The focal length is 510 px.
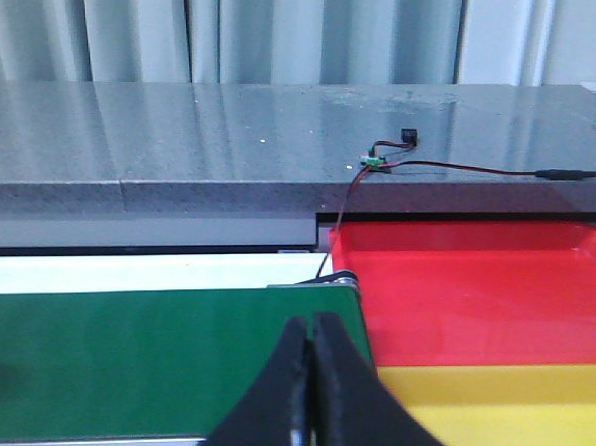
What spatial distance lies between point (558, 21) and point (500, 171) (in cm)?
69.0

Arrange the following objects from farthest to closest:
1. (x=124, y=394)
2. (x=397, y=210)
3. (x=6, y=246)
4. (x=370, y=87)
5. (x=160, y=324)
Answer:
1. (x=370, y=87)
2. (x=6, y=246)
3. (x=397, y=210)
4. (x=160, y=324)
5. (x=124, y=394)

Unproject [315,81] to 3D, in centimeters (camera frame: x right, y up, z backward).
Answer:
(3.8, 31.7, -113.9)

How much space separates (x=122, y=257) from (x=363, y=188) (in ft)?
0.980

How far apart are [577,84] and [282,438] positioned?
125.2 cm

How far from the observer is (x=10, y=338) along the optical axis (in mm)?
373

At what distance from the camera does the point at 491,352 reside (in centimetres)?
45.3

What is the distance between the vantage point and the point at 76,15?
108.9 cm

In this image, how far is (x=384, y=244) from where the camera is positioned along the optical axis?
61.9 centimetres

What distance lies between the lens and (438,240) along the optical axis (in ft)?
2.017

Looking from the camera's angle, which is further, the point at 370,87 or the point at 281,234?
the point at 370,87

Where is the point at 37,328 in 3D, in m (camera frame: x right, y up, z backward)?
(-0.191, -0.077, -0.383)

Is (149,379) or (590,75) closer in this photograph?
(149,379)

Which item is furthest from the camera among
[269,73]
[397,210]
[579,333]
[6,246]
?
[269,73]

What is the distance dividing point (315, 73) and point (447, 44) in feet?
0.960

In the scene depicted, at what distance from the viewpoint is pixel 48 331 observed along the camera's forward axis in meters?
0.379

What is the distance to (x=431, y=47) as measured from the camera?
3.680 feet

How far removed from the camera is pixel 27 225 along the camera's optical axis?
24.25 inches

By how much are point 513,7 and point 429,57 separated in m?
0.191

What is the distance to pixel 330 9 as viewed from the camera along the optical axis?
3.556 ft

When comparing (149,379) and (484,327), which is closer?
(149,379)

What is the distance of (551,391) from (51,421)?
35.1 cm

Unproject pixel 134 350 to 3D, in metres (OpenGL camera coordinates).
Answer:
(-0.113, -0.088, -0.360)
